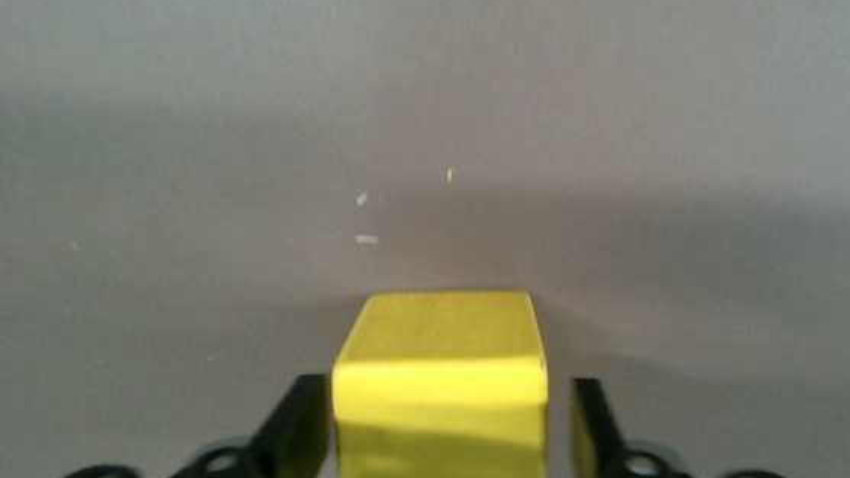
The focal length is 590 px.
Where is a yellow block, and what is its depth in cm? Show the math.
Position in the image: (438, 373)
Edges: (338, 423), (546, 417)
Size in the image = sqrt((546 - 338)**2 + (423 - 417)**2) = 208 px
Actual size ~ 4.8 cm
Depth = focal length * actual size / size in the image = 590 * 4.8 / 208 = 13.6 cm
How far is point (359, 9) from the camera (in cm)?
16.7
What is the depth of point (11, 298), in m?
0.180
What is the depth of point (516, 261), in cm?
18.0
